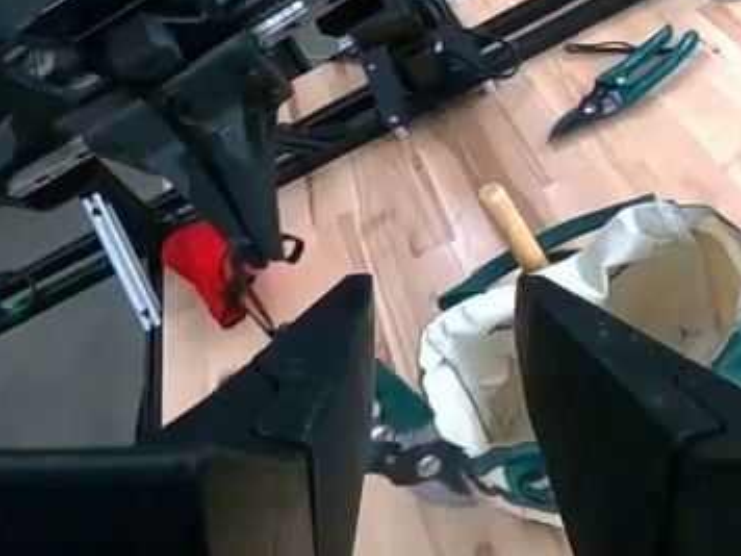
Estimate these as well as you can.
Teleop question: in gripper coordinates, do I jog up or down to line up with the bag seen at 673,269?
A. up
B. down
B
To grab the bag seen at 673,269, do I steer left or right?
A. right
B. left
A
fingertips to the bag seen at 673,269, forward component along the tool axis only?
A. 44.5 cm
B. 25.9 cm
B
